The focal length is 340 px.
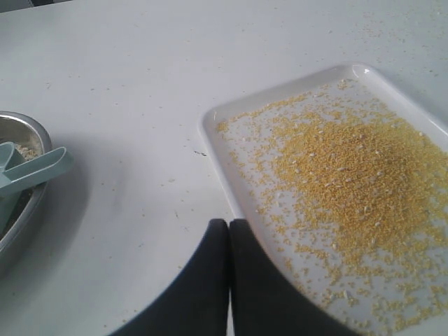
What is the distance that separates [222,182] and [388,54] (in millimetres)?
253

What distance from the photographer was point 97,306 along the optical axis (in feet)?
0.786

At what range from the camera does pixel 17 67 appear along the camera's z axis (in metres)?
0.505

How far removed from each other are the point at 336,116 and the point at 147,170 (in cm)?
18.7

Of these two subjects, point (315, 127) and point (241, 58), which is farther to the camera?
point (241, 58)

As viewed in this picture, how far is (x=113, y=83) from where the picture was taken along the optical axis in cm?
43.8

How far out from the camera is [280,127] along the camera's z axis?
333mm

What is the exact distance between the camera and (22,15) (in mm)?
648

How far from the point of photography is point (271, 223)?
26.2 cm

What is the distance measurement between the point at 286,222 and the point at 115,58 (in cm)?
34.8

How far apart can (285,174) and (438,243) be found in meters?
0.117

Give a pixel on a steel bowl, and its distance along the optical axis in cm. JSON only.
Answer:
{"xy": [21, 224], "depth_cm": 24.9}

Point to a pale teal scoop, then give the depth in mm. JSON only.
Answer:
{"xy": [38, 172], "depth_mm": 256}

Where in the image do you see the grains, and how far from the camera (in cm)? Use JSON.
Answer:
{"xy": [364, 176], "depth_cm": 27.6}

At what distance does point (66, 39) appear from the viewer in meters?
0.548

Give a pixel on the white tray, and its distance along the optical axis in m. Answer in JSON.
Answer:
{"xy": [218, 149], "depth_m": 0.325}

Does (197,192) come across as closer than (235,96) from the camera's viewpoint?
Yes

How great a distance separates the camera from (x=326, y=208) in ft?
0.859

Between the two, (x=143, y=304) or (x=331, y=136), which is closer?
(x=143, y=304)

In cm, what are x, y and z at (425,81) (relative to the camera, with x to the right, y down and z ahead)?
(20.6, -7.2, 35.4)

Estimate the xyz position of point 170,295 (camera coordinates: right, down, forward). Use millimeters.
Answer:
(-11, 30, 73)
